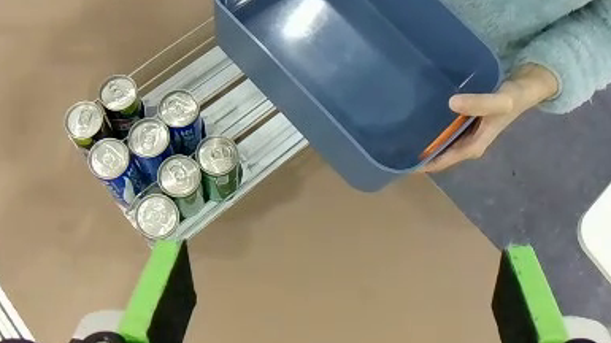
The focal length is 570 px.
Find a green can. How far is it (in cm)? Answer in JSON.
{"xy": [219, 164], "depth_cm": 66.7}
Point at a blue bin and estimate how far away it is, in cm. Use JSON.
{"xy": [343, 40], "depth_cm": 65.7}
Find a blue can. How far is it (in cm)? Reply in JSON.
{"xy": [149, 135], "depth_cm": 66.6}
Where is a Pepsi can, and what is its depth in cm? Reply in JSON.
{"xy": [110, 162], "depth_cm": 64.4}
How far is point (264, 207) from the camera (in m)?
0.79
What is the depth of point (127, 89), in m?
0.71
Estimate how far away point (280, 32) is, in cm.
64.8
